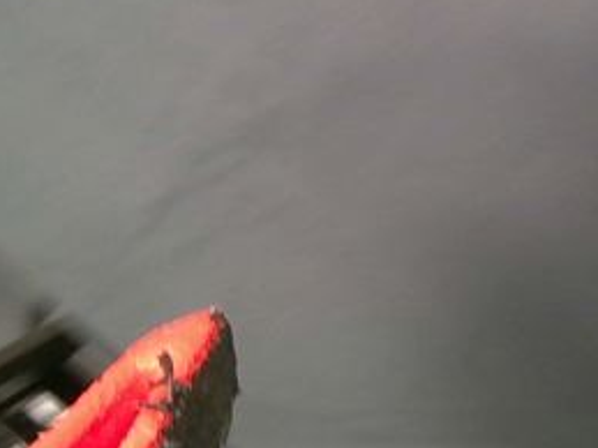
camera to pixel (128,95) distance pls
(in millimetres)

The depth is 225 mm.

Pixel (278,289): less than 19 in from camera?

Yes

